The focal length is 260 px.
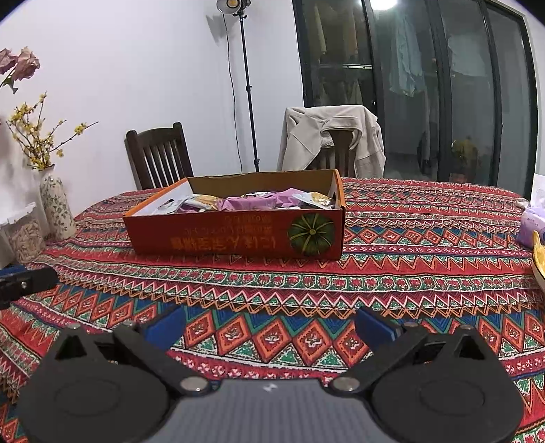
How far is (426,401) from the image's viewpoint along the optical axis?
0.129ft

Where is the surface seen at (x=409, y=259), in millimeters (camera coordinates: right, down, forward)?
(181, 47, 305)

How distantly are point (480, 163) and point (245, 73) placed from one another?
6.994 feet

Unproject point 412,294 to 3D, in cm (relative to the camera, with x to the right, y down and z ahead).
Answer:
(15.2, 7.5, 24.3)

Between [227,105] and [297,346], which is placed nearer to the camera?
[297,346]

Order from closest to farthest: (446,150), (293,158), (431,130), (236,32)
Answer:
(293,158), (236,32), (446,150), (431,130)

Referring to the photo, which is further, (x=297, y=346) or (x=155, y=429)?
(x=297, y=346)

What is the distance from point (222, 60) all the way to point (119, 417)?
6.682 ft

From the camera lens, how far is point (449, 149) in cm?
173.2

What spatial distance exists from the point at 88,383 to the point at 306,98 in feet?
6.933

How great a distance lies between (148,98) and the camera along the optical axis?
99.4 cm

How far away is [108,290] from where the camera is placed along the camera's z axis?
0.981 ft

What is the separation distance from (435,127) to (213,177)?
2.228 metres

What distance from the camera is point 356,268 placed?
11.85 inches

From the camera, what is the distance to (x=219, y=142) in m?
1.668

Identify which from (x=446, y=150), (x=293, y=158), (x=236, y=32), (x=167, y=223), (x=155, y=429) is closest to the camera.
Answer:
(x=155, y=429)

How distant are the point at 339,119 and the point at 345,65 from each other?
1.026m

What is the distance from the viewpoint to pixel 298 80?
176.7 centimetres

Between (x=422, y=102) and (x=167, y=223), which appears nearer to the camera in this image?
(x=167, y=223)

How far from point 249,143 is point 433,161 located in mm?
1629

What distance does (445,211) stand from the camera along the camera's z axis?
0.444m

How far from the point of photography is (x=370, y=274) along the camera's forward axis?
28.6 cm

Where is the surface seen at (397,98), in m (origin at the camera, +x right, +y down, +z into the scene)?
(1.154, -1.173, 2.014)
